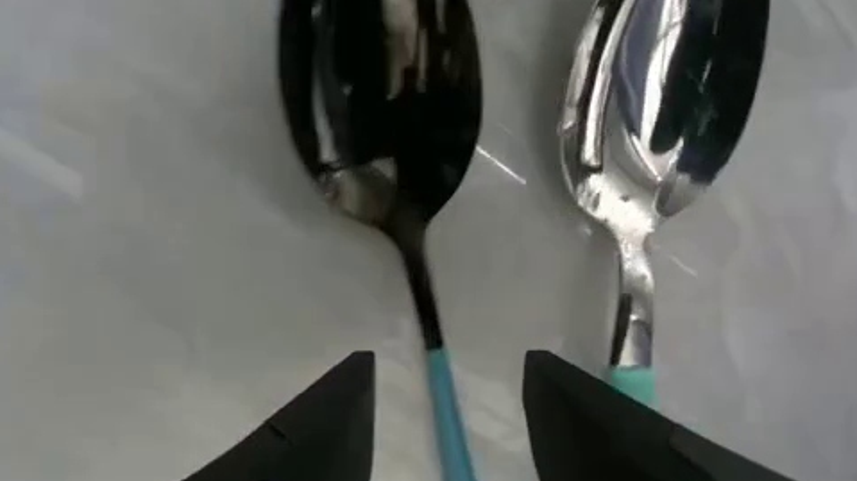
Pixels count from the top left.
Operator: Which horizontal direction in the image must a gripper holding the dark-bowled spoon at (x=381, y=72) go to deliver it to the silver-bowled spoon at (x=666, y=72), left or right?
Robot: right
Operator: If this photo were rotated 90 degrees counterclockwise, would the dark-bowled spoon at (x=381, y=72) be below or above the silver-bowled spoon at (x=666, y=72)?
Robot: below
